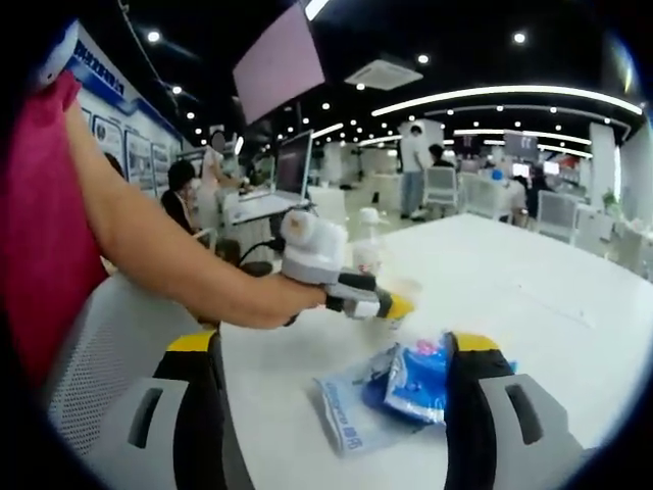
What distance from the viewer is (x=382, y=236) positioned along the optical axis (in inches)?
30.02

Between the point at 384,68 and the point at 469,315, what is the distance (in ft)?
11.042

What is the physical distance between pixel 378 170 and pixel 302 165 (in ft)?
15.260

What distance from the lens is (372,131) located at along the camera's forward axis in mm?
4874

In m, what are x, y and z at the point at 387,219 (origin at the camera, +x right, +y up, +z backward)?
(1.015, 0.381, -3.811)

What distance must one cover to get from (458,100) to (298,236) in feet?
18.445

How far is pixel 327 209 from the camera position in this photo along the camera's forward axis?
2.103m

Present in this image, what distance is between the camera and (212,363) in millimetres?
74

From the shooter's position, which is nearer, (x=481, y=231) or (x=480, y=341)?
(x=480, y=341)

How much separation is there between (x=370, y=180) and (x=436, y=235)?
4.545 m

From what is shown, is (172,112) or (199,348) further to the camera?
(172,112)

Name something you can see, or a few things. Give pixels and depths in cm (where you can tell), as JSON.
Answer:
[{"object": "bottle", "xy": [367, 245], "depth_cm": 36.2}, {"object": "paper cup", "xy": [409, 289], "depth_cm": 29.9}, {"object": "table", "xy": [532, 306]}, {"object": "paler blue packet", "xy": [352, 413], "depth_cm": 18.3}]

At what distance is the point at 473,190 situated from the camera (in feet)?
6.955

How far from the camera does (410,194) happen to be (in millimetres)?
3475

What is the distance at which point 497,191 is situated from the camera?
1714 millimetres

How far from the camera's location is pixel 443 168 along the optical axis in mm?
2439

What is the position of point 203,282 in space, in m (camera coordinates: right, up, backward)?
(-0.130, -0.042, -0.192)

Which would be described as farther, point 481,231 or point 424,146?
point 424,146
